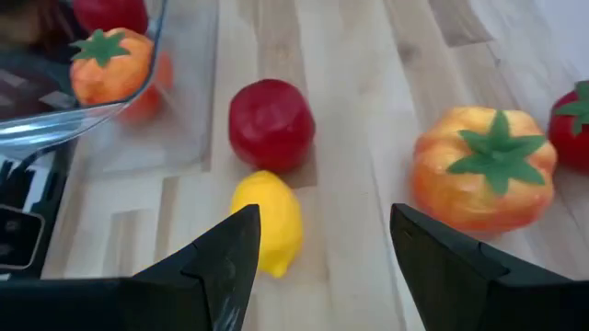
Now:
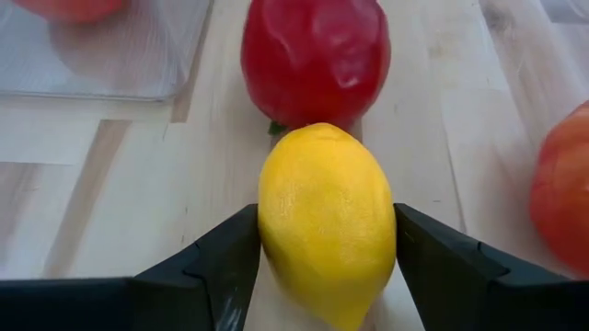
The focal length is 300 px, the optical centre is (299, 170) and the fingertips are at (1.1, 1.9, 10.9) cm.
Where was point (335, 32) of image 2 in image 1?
[270, 121]
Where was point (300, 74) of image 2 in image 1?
[257, 144]
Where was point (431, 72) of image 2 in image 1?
[360, 105]
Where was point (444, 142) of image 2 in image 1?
[368, 155]
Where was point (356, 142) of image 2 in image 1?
[277, 181]
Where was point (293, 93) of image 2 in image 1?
[256, 155]
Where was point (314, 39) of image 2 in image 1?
[259, 127]
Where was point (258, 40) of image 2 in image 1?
[232, 130]
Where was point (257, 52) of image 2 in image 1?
[234, 135]
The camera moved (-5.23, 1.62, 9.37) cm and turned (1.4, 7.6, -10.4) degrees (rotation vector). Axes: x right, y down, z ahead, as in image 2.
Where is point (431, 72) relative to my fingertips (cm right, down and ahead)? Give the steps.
Same point in image 1: (360, 105)
Lens distortion: small
With the camera's turn undone = (360, 105) rotated by (-1.4, -7.6, 10.4) degrees = (329, 122)
Parallax in x = 329 - 431 = -102 px
Pixels from centre = 329 - 299 = 30 px
Depth = (focal length * move right - pixels from centre * move ahead) / parallax = (300 * (-5.23) - 30 * 9.37) / (-102) = (-1569 - 281.1) / (-102) = -1850.1 / (-102) = 18.1 cm
Right of the camera = (x - centre x) * depth / focal length = (431 - 299) * 18.1 / 300 = 8.0 cm
Down from the camera = (y - centre y) * depth / focal length = (72 - 170) * 18.1 / 300 = -5.9 cm
Offset = (right, down, depth) - fingertips = (8.0, -5.9, 18.1) - (1.1, 1.9, 10.9) = (6.9, -7.8, 7.2) cm
Would the fingertips close on that exact spot? no
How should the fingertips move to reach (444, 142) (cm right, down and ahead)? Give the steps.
Same point in image 1: (368, 155)
Lens distortion: small
With the camera's turn undone = (368, 155) rotated by (-1.4, -7.6, 10.4) degrees = (328, 171)
Parallax in x = 328 - 444 = -116 px
Pixels from centre = 328 - 299 = 29 px
Depth = (focal length * move right - pixels from centre * move ahead) / parallax = (300 * (-5.23) - 29 * 9.37) / (-116) = (-1569 - 271.73) / (-116) = -1840.73 / (-116) = 15.9 cm
Right of the camera = (x - centre x) * depth / focal length = (444 - 299) * 15.9 / 300 = 7.7 cm
Down from the camera = (y - centre y) * depth / focal length = (142 - 170) * 15.9 / 300 = -1.5 cm
Offset = (right, down, depth) - fingertips = (7.7, -1.5, 15.9) - (1.1, 1.9, 10.9) = (6.6, -3.4, 5.0) cm
Would the fingertips close on that exact spot? no
